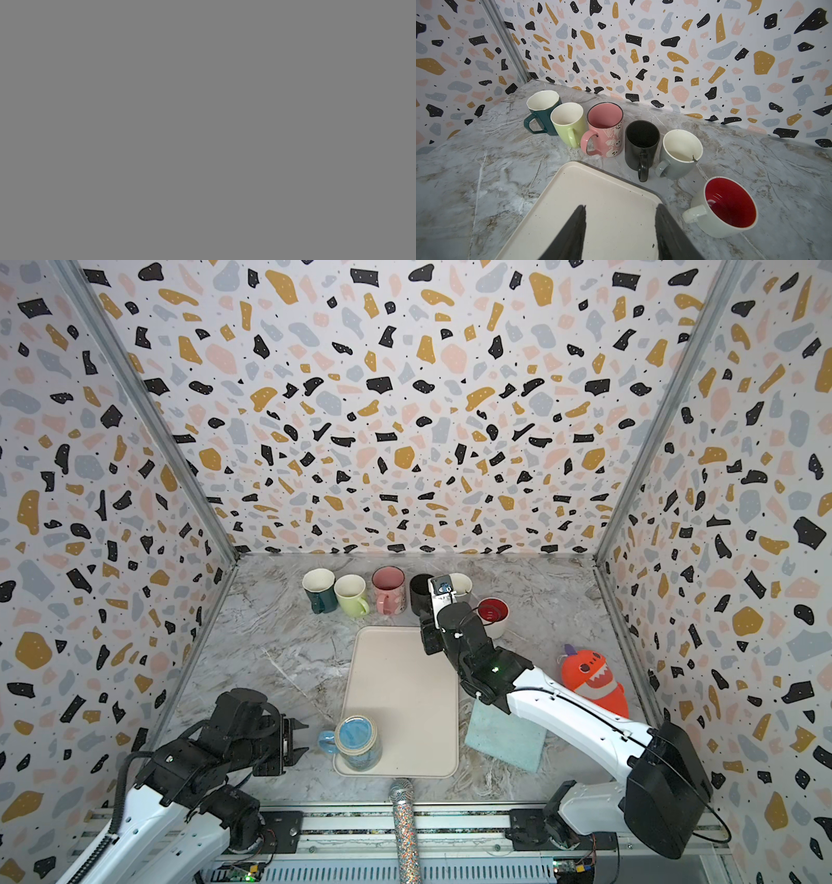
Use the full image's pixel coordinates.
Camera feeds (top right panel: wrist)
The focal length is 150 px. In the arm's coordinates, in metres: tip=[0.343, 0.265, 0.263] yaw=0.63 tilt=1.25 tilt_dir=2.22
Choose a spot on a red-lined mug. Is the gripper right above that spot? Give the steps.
Red-lined mug: at (728, 207)
Where the gripper would land: (624, 258)
Error right in the image ~ 0.218 m
Error up in the image ~ 0.073 m
Image right, in the arm's axes = (cos(yaw), sin(yaw)) = (cos(0.63), sin(0.63)) = (0.808, 0.589)
Image up, in the arm's axes = (-sin(yaw), cos(yaw)) = (-0.589, 0.808)
Move = error right * image right + error up * image up = 0.218 * (0.808, 0.589) + 0.073 * (-0.589, 0.808) = (0.133, 0.187) m
Target = tip + move = (0.343, 0.265) + (0.133, 0.187) = (0.476, 0.452) m
Length of the move = sqrt(0.133**2 + 0.187**2) = 0.229 m
Lined up (within 0.02 m)? 0.229 >= 0.02, so no
